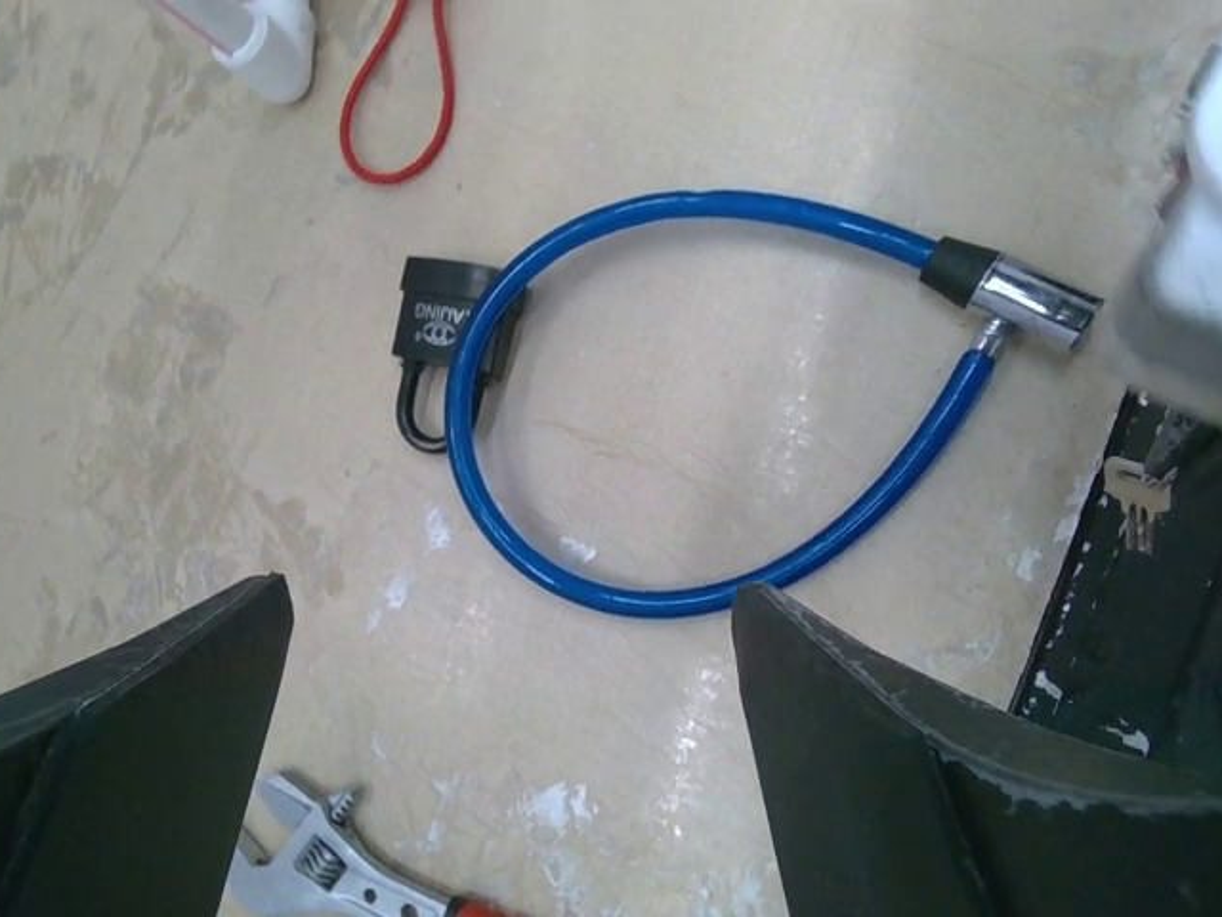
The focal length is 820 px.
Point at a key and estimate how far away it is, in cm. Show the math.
Location: (1142, 495)
Edges: (1137, 463), (1137, 551)
Size in the image = 551 − 463 = 88 px
Actual size ≈ 3.2 cm
Distance from the camera = focal length × actual size ÷ size in the image = 820 × 3.2 ÷ 88 = 29.8 cm
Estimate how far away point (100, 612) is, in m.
0.456
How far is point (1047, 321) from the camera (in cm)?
29.4
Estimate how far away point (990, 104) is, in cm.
32.7
